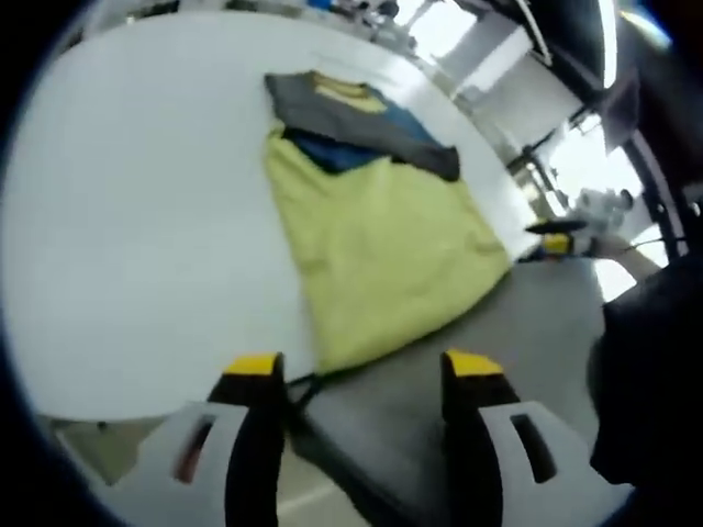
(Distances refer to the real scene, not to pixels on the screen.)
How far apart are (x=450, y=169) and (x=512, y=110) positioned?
481.8 centimetres

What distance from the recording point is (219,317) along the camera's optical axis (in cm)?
12.3

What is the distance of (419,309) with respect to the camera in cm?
20.5

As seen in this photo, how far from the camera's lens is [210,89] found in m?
0.194

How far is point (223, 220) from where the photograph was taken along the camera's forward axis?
0.150 meters

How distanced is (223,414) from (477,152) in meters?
0.763

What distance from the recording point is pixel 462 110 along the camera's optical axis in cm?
299.7

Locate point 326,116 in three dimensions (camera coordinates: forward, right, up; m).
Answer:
(0.257, -0.043, 0.178)

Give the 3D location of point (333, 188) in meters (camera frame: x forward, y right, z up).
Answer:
(0.211, -0.025, 0.065)

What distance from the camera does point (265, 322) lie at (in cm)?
13.8

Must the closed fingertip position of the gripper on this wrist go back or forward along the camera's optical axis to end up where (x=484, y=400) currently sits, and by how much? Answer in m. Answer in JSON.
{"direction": "back", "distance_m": 0.059}

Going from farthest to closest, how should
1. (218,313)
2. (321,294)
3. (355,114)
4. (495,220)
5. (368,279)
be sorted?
(495,220) > (355,114) > (368,279) > (321,294) > (218,313)

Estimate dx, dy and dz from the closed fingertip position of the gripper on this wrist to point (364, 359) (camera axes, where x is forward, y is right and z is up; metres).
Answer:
(0.038, 0.005, -0.025)

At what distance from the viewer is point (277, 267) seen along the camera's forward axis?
15.9 cm

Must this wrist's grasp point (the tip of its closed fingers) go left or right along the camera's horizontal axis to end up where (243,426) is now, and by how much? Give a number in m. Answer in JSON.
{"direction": "left", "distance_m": 0.034}

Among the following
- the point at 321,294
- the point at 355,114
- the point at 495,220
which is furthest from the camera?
the point at 495,220

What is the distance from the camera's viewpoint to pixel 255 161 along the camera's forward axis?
186mm

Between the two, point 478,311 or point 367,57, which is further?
point 367,57

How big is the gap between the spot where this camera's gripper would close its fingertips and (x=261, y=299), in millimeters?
69

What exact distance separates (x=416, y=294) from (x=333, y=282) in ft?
0.281

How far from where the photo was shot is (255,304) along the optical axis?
0.459 ft

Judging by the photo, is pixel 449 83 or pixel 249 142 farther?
pixel 449 83

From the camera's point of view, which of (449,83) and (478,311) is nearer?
(478,311)

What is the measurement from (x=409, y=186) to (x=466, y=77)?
14.647 ft

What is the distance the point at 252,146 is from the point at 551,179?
1058mm

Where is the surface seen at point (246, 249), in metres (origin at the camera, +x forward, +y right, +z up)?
(0.152, -0.081, 0.005)

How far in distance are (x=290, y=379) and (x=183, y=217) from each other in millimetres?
136
